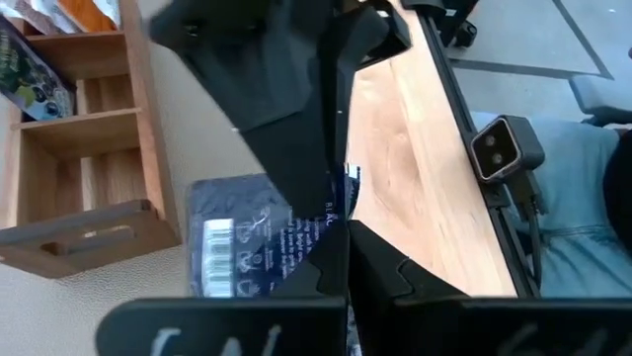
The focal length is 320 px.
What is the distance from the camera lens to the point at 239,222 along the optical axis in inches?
4.49

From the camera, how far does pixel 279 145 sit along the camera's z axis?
106 mm

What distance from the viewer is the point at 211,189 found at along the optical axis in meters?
0.12

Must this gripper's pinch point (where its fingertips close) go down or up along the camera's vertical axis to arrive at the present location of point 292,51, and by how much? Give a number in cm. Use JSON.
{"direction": "up", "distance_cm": 5.8}

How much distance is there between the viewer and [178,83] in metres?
0.28

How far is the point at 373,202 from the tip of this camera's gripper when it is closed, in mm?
161

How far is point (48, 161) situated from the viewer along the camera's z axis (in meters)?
0.21

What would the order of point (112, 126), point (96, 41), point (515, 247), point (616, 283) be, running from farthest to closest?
point (616, 283), point (515, 247), point (96, 41), point (112, 126)

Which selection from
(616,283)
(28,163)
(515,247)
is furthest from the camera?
(616,283)

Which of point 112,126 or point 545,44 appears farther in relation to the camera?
point 545,44

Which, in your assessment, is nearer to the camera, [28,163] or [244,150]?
[28,163]

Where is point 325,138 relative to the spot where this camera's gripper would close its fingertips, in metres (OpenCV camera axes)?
(-0.008, -0.034, 0.008)

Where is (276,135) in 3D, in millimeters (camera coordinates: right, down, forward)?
(-14, -15, 105)

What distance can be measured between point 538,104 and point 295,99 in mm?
2000

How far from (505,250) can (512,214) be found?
0.115 ft

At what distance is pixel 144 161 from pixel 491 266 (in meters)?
0.27

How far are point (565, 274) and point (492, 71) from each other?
1546mm

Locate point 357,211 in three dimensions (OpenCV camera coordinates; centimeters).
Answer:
(3.2, 2.5, 26.0)

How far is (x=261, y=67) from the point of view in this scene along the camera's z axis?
0.10 meters

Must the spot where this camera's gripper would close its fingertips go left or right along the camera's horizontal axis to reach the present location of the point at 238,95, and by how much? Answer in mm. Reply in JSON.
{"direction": "left", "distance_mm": 37}

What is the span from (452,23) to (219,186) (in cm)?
67.5

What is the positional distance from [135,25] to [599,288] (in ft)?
2.24

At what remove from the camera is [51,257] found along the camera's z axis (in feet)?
0.56

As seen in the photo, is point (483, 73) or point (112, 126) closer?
point (112, 126)

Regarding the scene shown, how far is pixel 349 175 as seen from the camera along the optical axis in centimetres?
10.9

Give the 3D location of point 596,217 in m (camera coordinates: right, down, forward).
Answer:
(0.476, 0.062, 0.540)

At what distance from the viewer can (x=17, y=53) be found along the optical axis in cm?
19.7
